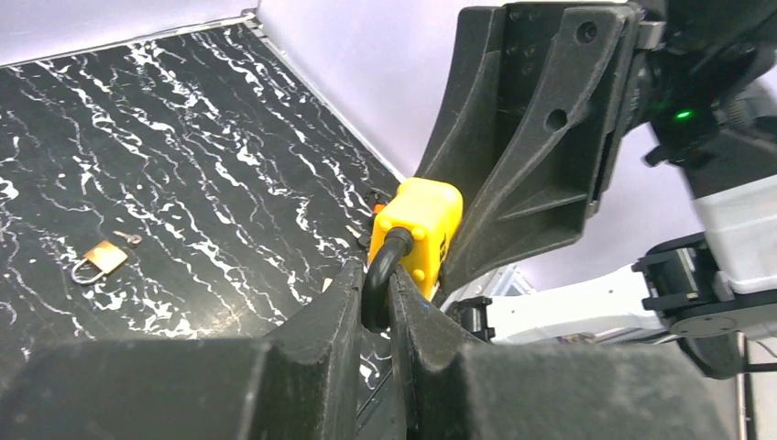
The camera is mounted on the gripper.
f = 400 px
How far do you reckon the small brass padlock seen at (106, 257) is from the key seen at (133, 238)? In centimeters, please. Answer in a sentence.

My estimate is 4.1 cm.

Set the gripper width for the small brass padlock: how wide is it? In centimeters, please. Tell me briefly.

The small brass padlock: about 3.6 cm.

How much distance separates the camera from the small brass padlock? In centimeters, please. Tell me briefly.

48.9 cm from the camera.

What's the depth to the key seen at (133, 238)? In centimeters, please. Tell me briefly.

Roughly 52.2 cm from the viewpoint.

